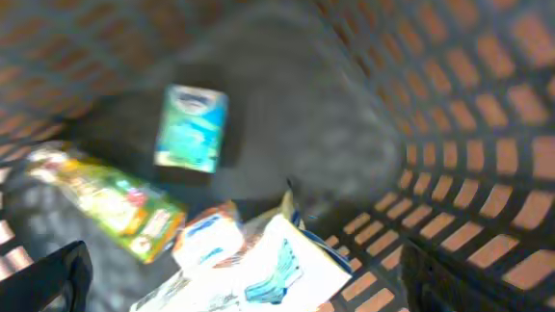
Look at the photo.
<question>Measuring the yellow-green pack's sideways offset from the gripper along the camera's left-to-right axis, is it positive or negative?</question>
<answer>negative</answer>
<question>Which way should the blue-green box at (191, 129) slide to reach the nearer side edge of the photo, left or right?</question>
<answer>left</answer>
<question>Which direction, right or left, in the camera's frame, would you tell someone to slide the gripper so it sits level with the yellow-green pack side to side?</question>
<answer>left</answer>
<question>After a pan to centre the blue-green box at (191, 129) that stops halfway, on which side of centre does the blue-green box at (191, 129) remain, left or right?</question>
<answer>left</answer>
